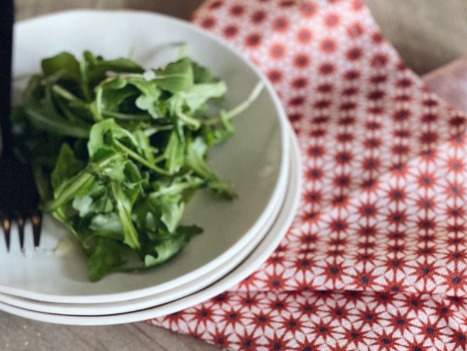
What's the grasp width for the green leafy green near column 123, row 152? The green leafy green near column 123, row 152: about 3.9 inches.
How far from the camera would you say the stack of white plate near column 59, row 269 is? About 19.5 inches.
depth of the green leafy green near column 123, row 152 19.2 inches.
